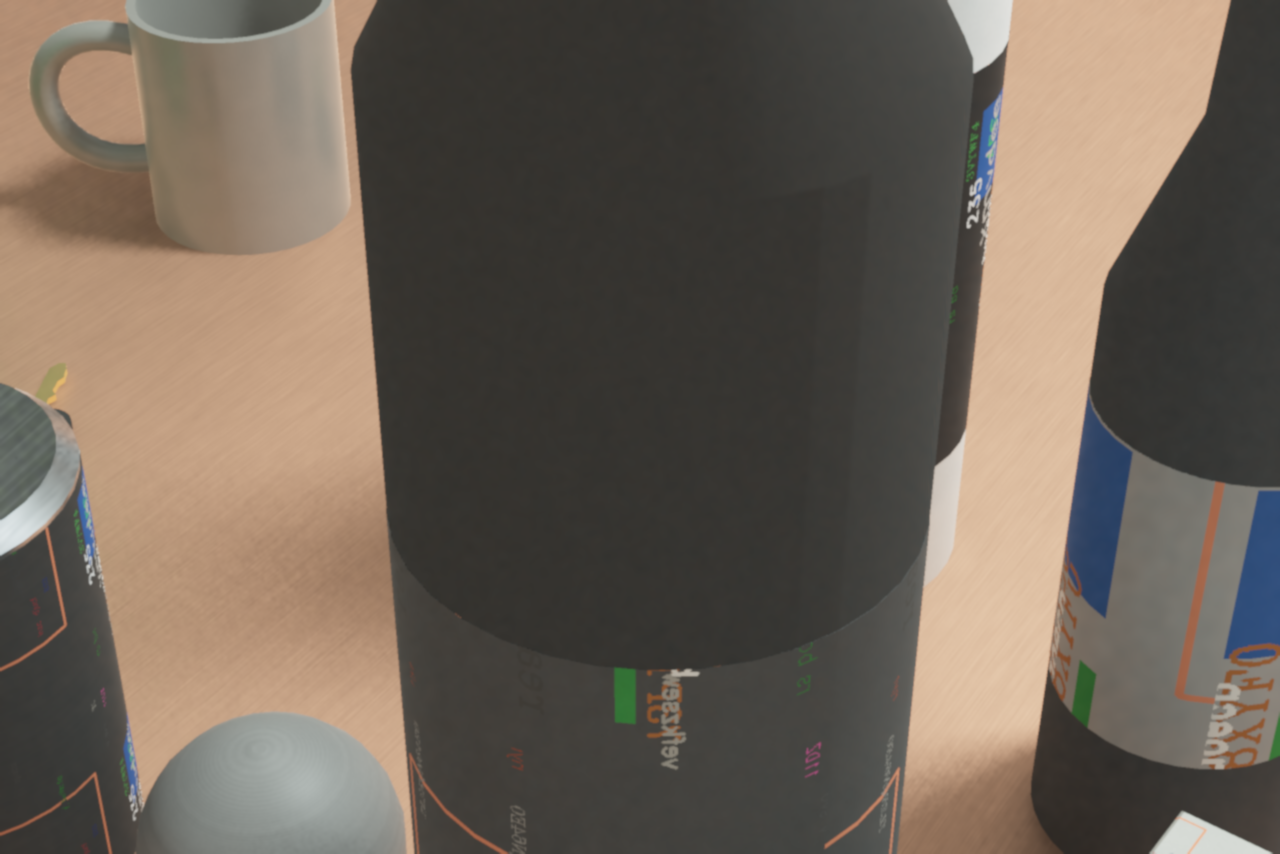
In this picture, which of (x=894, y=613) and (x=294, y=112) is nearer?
(x=894, y=613)

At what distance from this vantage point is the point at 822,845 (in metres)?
0.350

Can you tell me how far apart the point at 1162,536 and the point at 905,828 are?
0.109 m

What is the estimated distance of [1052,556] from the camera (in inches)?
23.10

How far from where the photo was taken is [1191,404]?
41.5cm

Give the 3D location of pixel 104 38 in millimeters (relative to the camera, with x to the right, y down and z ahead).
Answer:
(-173, -126, 702)

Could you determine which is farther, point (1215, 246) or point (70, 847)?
point (70, 847)

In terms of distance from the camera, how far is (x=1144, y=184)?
757mm

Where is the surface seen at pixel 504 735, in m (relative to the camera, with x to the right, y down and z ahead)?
(-0.021, 0.047, 0.333)

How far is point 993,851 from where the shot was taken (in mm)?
498

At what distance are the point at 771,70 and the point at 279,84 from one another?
43.9 cm

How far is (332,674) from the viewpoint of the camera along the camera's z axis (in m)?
0.547

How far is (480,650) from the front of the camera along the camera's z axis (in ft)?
1.071

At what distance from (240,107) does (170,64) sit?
0.025 m

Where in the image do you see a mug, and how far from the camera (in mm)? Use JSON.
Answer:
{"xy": [219, 117], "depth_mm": 687}

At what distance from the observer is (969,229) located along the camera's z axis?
20.34 inches

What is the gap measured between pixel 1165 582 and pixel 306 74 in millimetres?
360

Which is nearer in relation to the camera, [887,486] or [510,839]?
[887,486]
